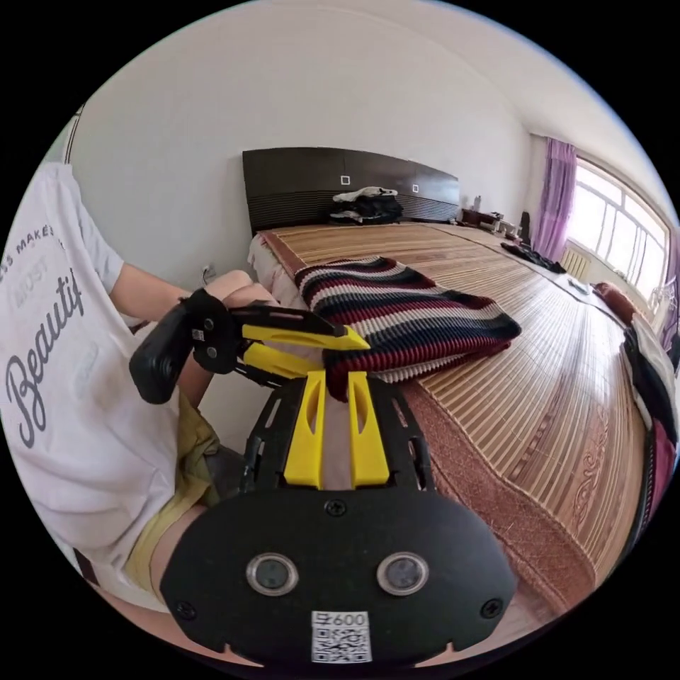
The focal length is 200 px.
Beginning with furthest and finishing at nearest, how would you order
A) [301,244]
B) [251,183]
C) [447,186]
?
1. [447,186]
2. [251,183]
3. [301,244]

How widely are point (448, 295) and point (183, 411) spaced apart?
0.756m

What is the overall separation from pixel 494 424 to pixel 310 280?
45.8 cm

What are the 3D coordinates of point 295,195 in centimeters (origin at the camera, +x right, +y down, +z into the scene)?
(-39.1, -139.5, 149.4)

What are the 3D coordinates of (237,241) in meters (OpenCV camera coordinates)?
(-0.983, -1.036, 1.651)

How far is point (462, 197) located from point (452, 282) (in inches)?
118.50

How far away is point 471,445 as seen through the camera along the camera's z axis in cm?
22.6

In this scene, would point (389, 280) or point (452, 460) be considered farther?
point (389, 280)

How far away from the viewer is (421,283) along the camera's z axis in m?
0.470

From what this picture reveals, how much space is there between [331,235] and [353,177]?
3.726ft

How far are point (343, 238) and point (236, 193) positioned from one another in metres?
1.272

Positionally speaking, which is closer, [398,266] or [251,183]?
[398,266]

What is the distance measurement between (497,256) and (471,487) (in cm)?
139.9

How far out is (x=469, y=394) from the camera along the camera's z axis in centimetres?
28.9

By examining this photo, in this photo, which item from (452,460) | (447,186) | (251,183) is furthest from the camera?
(447,186)

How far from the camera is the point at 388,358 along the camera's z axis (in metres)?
0.260

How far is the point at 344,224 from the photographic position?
4.600 feet

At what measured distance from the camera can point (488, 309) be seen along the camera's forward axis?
36.8 cm

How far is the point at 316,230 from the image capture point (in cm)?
124.2

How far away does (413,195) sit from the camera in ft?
6.252

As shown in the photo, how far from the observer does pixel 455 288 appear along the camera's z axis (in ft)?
1.877

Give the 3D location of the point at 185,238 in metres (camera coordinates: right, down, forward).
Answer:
(-1.436, -1.034, 1.390)

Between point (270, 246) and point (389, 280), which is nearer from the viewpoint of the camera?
point (389, 280)
